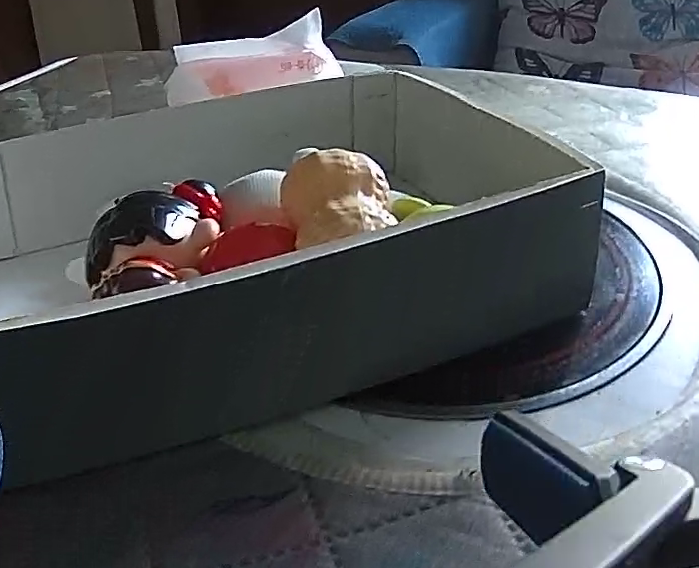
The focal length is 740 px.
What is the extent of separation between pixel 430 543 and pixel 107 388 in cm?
11.7

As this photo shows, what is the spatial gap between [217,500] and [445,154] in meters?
0.241

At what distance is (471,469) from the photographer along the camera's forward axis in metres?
0.253

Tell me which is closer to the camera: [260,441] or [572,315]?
[260,441]

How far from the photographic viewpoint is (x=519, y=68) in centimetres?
159.1

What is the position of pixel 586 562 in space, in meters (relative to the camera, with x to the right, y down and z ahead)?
(0.026, 0.030, 0.074)

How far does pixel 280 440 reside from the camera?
27.1cm

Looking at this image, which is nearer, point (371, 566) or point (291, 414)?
point (371, 566)

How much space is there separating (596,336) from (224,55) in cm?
31.9

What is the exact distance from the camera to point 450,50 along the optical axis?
1484mm

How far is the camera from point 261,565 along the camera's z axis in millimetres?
221

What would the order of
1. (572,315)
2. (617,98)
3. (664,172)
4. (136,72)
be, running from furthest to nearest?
(136,72) → (617,98) → (664,172) → (572,315)

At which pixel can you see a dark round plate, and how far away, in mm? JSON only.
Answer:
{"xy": [633, 303], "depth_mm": 338}

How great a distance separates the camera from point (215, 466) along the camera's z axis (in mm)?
259

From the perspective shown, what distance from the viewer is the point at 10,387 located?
0.719ft

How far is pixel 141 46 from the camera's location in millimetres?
2616

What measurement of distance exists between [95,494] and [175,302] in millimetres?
80

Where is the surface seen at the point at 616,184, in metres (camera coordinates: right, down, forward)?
(0.170, -0.060, 0.447)
